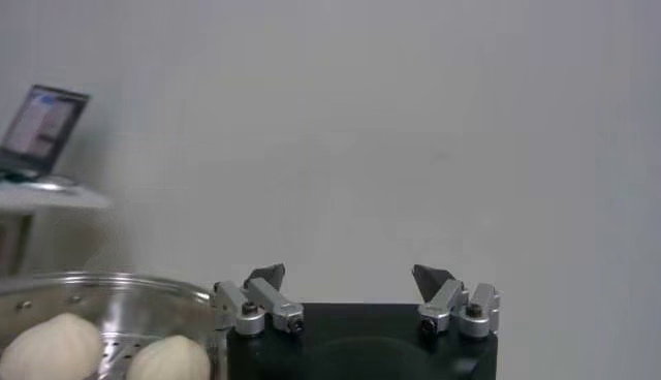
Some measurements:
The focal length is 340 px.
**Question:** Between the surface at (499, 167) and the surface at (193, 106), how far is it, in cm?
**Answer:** Best guess: 66.7 cm.

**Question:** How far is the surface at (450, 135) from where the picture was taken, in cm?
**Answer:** Maybe 45.8 cm.

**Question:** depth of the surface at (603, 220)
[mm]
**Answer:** Looks like 350 mm.

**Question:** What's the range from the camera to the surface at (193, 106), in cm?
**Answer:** Depth: 78.4 cm.

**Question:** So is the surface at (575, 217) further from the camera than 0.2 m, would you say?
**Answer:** Yes

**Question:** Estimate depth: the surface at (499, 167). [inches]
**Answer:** 16.5 in or so.

